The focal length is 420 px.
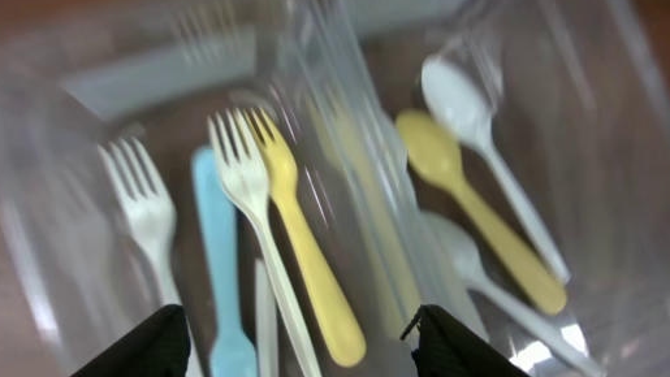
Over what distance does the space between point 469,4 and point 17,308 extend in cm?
33.1

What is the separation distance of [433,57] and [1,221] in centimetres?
27.5

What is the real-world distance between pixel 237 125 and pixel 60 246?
119mm

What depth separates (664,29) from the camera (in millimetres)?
321

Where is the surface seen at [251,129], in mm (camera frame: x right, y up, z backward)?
(-50, 35, -248)

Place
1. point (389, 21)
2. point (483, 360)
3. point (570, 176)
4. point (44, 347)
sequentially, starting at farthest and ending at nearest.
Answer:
1. point (570, 176)
2. point (389, 21)
3. point (44, 347)
4. point (483, 360)

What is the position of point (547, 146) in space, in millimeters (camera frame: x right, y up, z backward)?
(142, 29, -293)

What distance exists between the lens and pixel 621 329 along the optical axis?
294mm

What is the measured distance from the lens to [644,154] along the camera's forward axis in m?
0.309

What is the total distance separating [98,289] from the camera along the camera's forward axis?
0.742 feet

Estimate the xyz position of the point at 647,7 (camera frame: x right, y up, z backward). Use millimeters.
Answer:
(229, 134, -320)

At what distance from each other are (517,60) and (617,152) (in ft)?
0.315

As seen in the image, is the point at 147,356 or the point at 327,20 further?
the point at 327,20

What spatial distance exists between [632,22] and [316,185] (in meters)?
0.264

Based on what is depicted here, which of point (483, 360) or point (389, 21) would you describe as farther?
point (389, 21)

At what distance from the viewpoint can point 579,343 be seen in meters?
0.287

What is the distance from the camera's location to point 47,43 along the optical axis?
0.228 metres

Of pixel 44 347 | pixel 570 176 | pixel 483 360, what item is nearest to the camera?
pixel 483 360

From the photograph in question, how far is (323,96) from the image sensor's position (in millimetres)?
260

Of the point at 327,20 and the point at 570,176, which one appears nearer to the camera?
the point at 327,20

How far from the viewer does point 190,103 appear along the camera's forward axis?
243 millimetres

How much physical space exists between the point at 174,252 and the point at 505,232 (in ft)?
0.664

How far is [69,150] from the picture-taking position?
0.746ft
